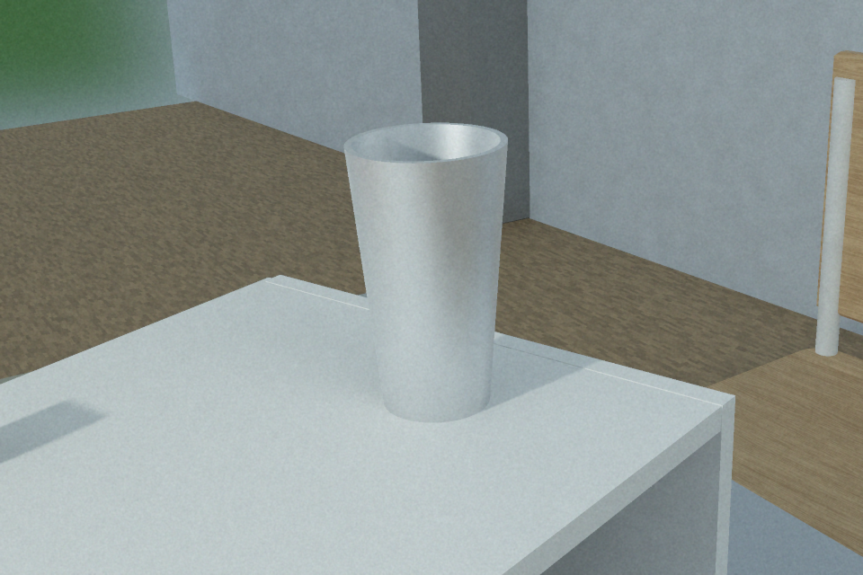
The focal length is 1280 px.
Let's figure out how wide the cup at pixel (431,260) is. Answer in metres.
0.055
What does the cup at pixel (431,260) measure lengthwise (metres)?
0.127
